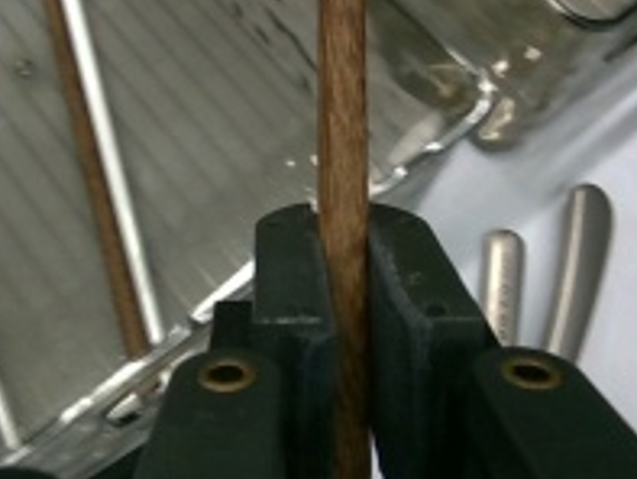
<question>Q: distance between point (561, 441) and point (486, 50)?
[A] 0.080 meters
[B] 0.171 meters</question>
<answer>B</answer>
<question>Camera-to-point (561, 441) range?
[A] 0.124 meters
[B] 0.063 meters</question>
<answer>B</answer>
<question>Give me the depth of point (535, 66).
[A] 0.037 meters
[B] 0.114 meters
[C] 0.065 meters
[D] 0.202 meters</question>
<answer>D</answer>
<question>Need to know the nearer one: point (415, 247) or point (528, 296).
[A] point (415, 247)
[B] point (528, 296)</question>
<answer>A</answer>
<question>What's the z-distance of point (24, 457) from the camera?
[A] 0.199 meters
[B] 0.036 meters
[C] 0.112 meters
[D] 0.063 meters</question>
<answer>A</answer>
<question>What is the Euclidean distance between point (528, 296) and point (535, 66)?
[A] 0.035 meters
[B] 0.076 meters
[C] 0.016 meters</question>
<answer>B</answer>
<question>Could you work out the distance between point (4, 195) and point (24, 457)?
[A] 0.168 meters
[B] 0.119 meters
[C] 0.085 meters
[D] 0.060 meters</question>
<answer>C</answer>
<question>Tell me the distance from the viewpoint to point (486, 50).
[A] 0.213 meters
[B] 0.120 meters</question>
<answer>A</answer>
